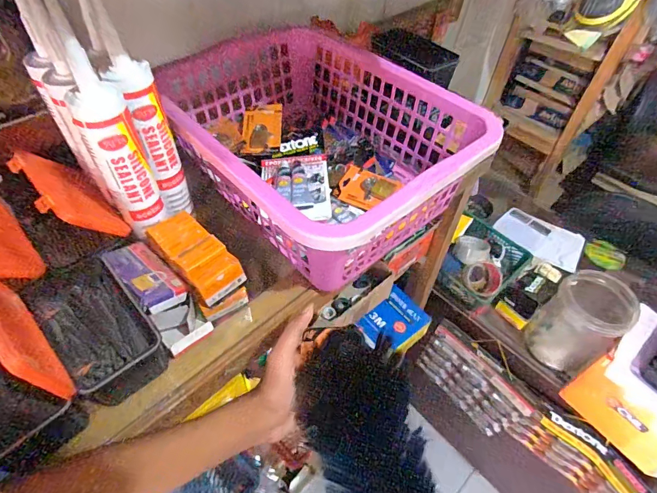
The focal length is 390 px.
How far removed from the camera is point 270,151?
58.0 centimetres

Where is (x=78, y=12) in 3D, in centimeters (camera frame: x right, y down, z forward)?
(-23.7, -22.2, 37.1)

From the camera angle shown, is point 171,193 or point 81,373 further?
point 171,193

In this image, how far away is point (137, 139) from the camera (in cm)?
39.4

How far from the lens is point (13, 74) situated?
0.456 meters

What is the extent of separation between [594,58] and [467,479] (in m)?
1.564

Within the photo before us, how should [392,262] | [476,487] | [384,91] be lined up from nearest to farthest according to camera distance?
[384,91] < [392,262] < [476,487]

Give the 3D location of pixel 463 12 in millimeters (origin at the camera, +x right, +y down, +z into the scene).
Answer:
(380, -663, 1108)

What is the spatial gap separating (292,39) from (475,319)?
780 mm

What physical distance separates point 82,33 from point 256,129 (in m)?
0.250

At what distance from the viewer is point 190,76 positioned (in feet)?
1.884

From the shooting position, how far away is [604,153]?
2.007 m

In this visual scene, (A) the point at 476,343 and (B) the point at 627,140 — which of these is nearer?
(A) the point at 476,343

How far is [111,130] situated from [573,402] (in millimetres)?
1006

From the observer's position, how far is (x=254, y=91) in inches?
25.96

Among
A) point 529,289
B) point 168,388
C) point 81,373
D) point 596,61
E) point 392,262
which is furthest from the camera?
point 596,61

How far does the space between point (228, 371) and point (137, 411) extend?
3.67 inches

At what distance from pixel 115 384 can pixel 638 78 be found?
2.403 metres

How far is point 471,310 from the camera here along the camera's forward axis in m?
1.011

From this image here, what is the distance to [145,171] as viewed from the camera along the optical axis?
16.35 inches

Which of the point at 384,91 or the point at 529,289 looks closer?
the point at 384,91

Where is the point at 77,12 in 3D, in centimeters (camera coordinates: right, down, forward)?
(-23.8, -22.2, 37.0)

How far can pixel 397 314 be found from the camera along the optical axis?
1004mm
